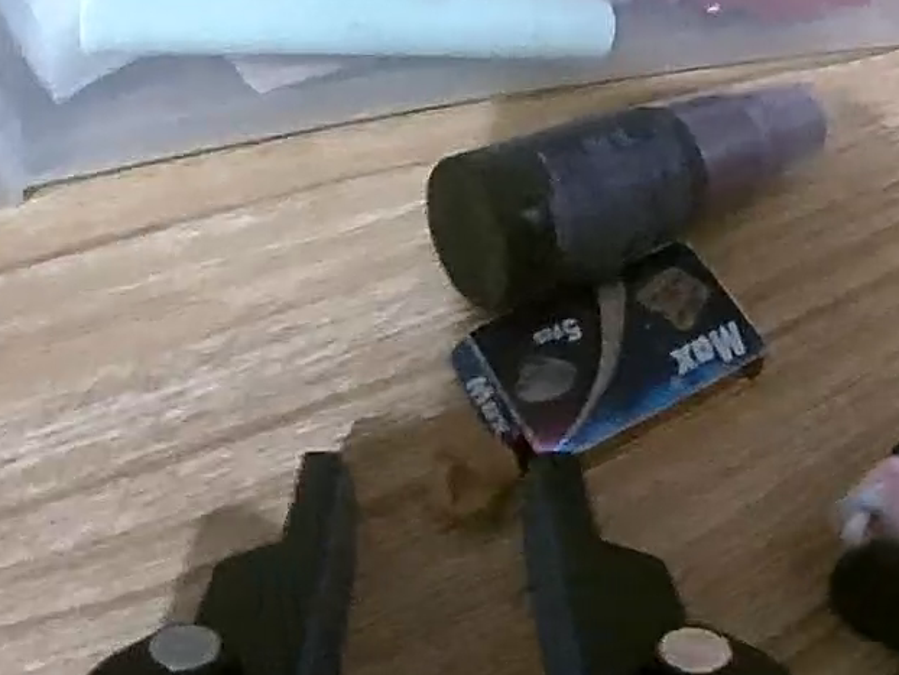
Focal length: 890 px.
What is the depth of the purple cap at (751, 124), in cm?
17.6
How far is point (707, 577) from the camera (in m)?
0.129
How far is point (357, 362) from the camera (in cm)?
14.5
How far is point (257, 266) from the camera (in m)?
0.153
